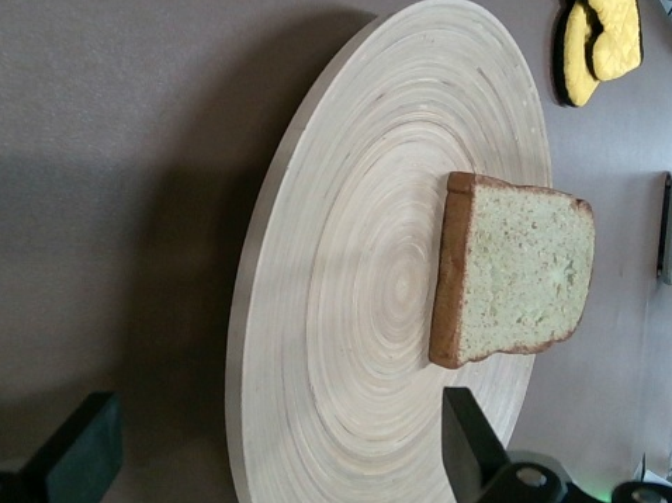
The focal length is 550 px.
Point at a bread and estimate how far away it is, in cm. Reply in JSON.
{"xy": [518, 243], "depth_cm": 34.7}
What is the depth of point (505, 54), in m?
0.321
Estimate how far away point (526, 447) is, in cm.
53.4
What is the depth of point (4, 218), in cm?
15.4
